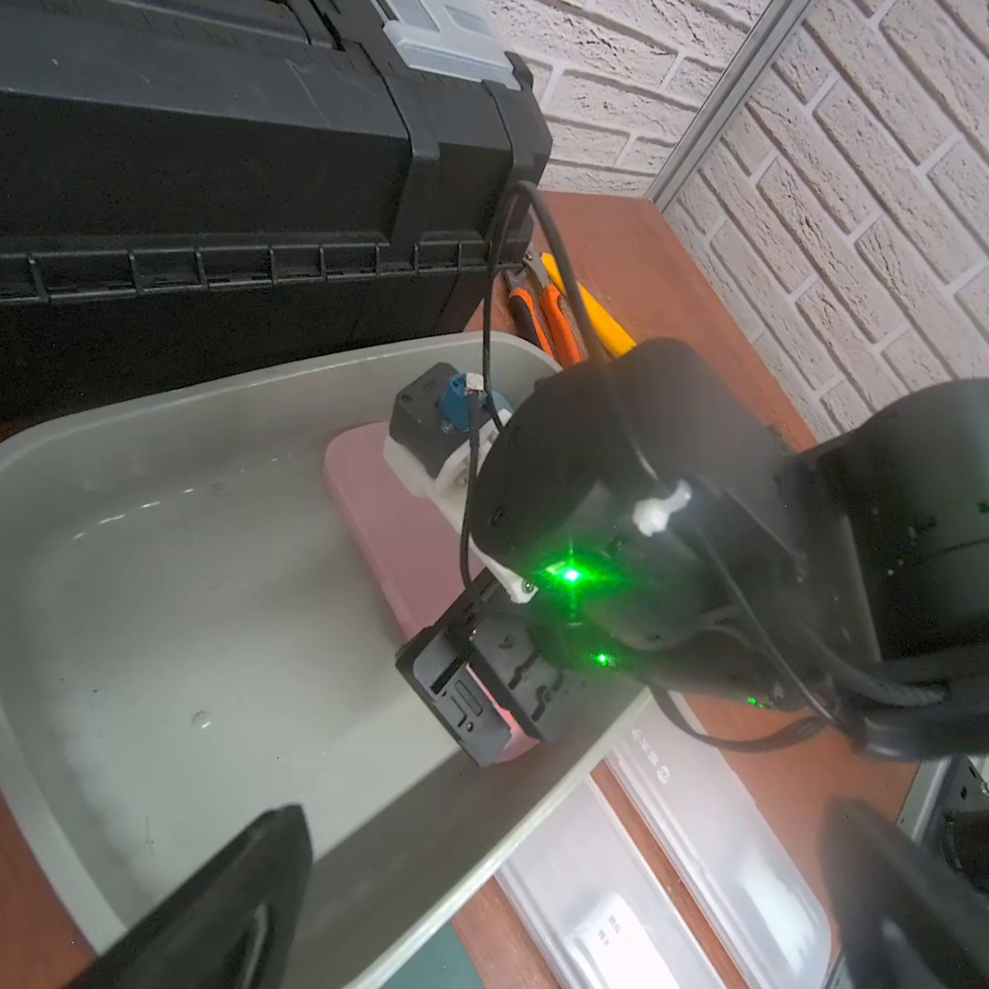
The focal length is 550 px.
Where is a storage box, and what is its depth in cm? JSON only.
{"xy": [150, 598], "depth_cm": 27.2}
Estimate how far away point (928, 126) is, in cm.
60.3
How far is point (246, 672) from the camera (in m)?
0.279
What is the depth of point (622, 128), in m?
0.683
